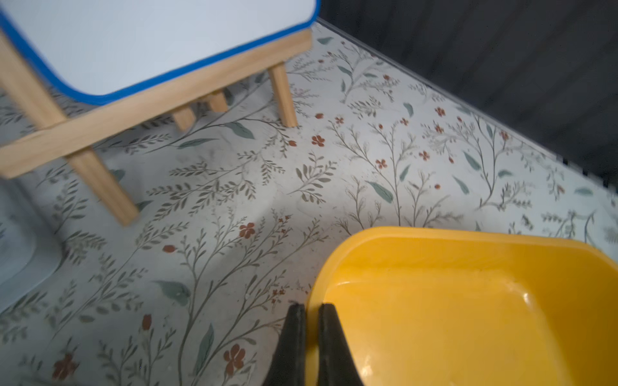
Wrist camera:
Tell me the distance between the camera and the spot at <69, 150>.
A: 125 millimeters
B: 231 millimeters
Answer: A
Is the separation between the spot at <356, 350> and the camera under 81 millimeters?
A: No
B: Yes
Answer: A
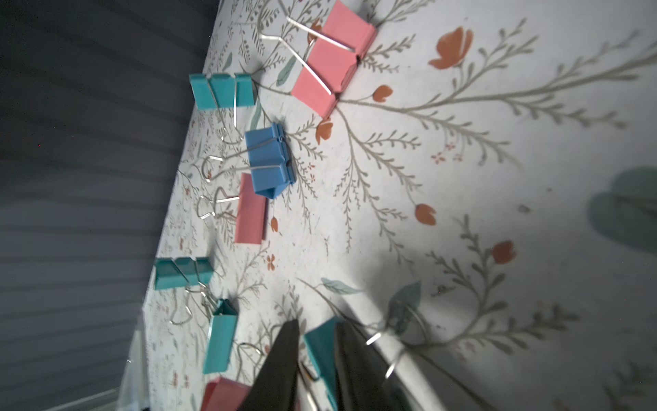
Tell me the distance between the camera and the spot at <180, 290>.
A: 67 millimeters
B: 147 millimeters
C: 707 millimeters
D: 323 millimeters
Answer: D
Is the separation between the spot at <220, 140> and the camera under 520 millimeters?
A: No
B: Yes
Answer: B
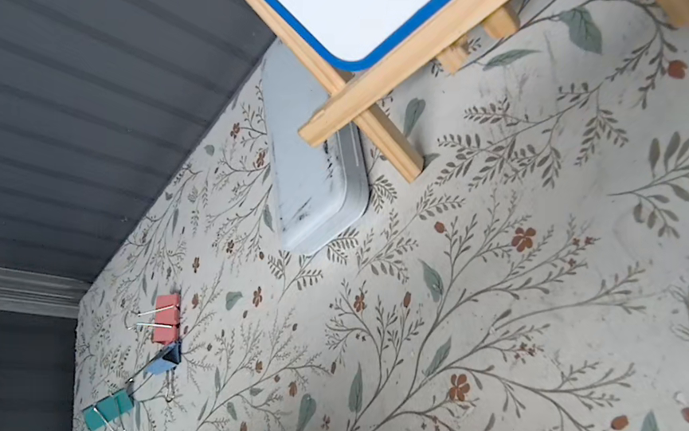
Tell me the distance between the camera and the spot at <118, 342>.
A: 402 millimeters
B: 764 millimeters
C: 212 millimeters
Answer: B
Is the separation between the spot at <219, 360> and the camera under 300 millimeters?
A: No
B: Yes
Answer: A
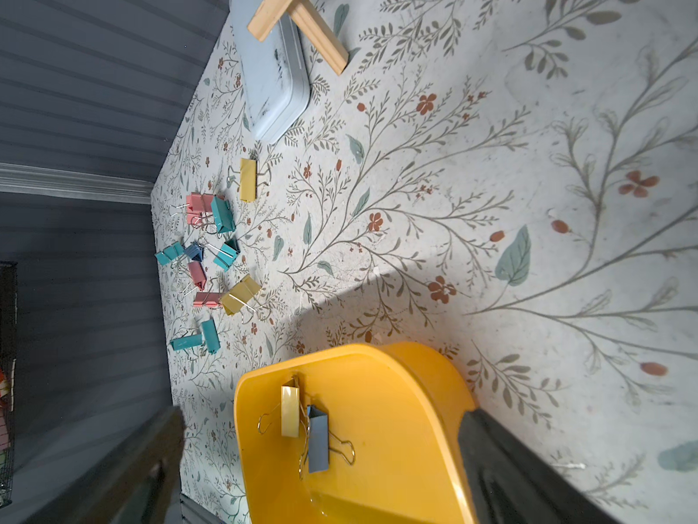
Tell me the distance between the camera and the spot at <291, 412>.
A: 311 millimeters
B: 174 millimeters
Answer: A
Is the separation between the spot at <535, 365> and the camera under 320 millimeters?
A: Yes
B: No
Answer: A
